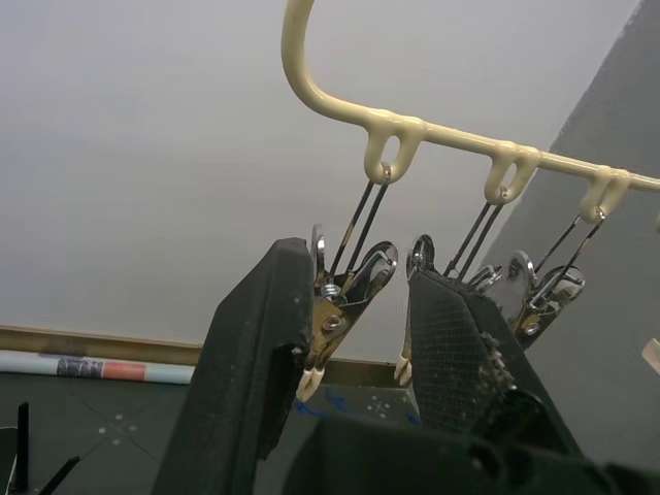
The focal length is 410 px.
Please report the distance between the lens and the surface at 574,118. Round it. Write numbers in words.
Thirty-three inches.
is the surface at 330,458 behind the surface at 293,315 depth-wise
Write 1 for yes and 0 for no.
0
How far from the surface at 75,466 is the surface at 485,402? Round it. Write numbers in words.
Thirty-five inches.
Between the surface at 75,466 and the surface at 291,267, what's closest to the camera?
The surface at 291,267.
